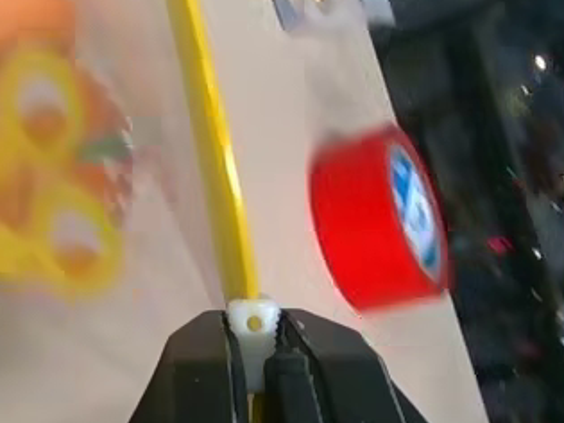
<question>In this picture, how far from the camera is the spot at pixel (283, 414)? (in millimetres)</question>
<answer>71 mm.</answer>
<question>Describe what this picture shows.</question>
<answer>A dark gripper holds a long yellow stick-like object with a white end above a pale surface, with a red roll of tape on the right and blurry orange and yellow objects on the left.</answer>
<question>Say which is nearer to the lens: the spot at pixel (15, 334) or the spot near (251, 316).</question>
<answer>The spot near (251, 316).</answer>
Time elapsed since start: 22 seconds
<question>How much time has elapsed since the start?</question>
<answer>22 seconds have elapsed since the start.</answer>
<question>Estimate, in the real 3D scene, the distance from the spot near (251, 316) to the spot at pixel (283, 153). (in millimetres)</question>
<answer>305 mm.</answer>
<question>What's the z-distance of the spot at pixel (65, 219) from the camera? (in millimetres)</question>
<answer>160 mm.</answer>
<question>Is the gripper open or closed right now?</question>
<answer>The gripper is closed around a thin yellow stick-like object.</answer>
